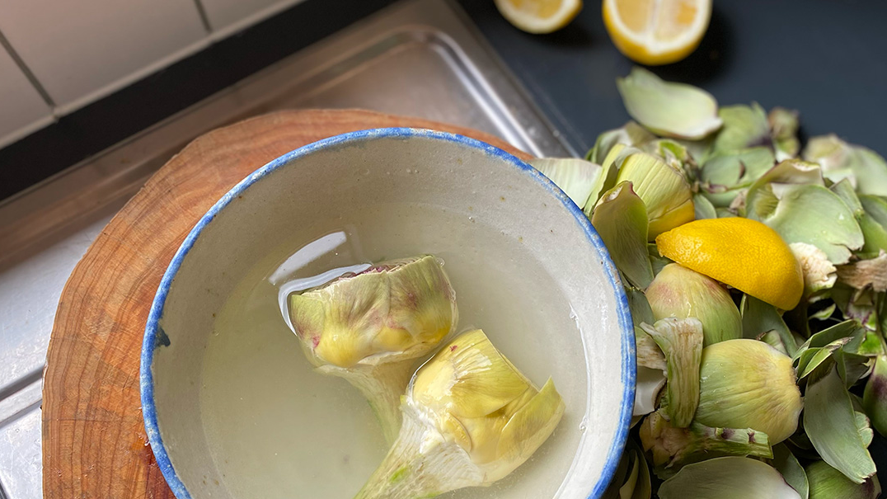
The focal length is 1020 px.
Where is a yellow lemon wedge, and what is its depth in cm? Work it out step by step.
Pixel: (738, 257)
Opposite edges: (659, 233), (802, 281)
Size in pixels = √((802 − 659)² + (281 − 233)²) = 151 px
Physical size ≈ 7.1 cm
Distance = focal length × physical size / size in pixels = 1020 × 7.1 / 151 = 48.0 cm
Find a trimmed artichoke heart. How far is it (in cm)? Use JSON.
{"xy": [456, 431], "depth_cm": 44.8}
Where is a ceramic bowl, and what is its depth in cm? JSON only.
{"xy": [283, 405], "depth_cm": 47.4}
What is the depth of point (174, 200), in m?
0.502
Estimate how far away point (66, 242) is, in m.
0.588
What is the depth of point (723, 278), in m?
0.474
